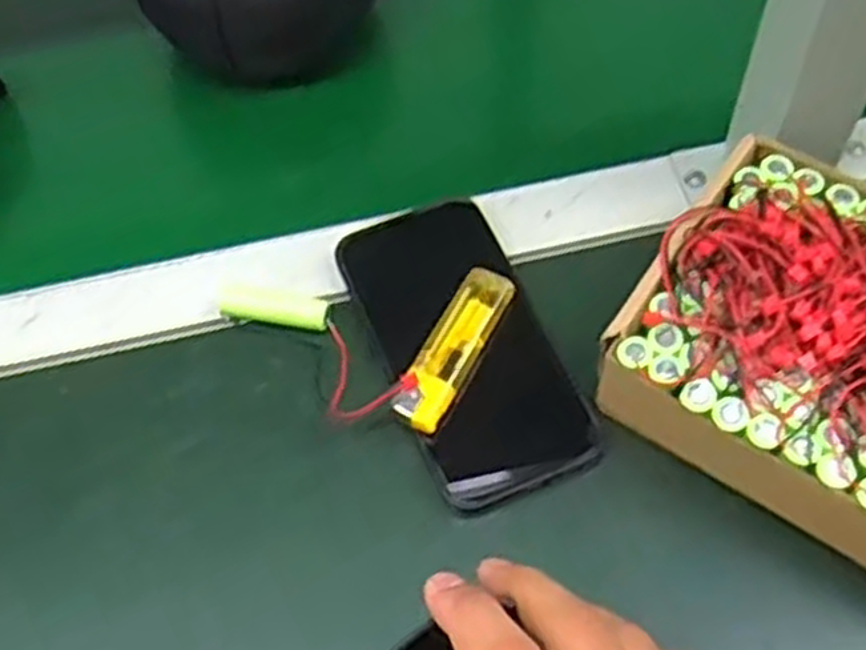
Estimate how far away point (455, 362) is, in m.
0.424
